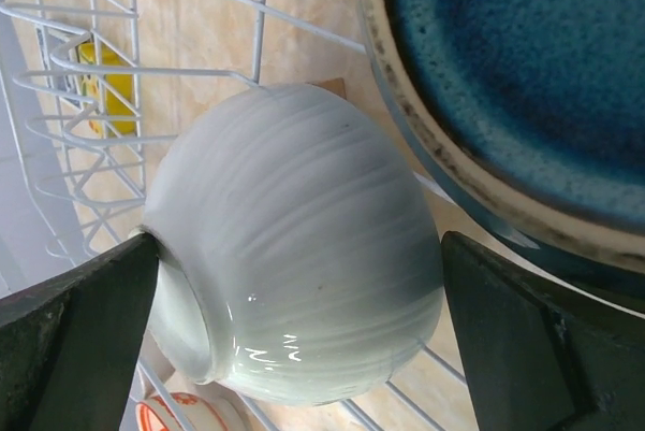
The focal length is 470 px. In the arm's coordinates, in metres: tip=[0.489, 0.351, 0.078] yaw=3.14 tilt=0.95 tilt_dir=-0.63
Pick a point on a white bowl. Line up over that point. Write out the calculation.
White bowl: at (297, 299)
Where the gripper would land: (300, 240)
Error right in the picture ~ 0.019 m
Error up in the picture ~ -0.004 m
Picture right, in the arm's axes = (cos(yaw), sin(yaw)) = (cos(3.14), sin(3.14)) = (-1.000, 0.002)
Picture up, in the arm's axes = (-sin(yaw), cos(yaw)) = (-0.002, -1.000)
Move = error right * picture right + error up * picture up = 0.019 * (-1.000, 0.002) + (-0.004) * (-0.002, -1.000) = (-0.019, 0.004) m
Goal = tip + move = (0.489, 0.351) + (-0.019, 0.004) = (0.470, 0.355) m
Length of the move = sqrt((-0.019)**2 + 0.004**2) = 0.019 m
Lined up before the move (within 0.02 m)? 0.019 < 0.02, so yes
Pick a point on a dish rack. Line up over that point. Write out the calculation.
Dish rack: at (105, 164)
Where the gripper would land: (300, 240)
Error right in the picture ~ -0.331 m
Error up in the picture ~ -0.077 m (as if seen from straight overhead; perspective puts the point's pixel above the landing spot)
Picture right, in the arm's axes = (cos(yaw), sin(yaw)) = (cos(3.14), sin(3.14)) = (-1.000, 0.002)
Picture up, in the arm's axes = (-sin(yaw), cos(yaw)) = (-0.002, -1.000)
Move = error right * picture right + error up * picture up = -0.331 * (-1.000, 0.002) + (-0.077) * (-0.002, -1.000) = (0.331, 0.076) m
Goal = tip + move = (0.489, 0.351) + (0.331, 0.076) = (0.820, 0.427) m
Length of the move = sqrt(0.331**2 + 0.076**2) = 0.340 m
Lined up before the move (within 0.02 m)? 0.340 >= 0.02, so no
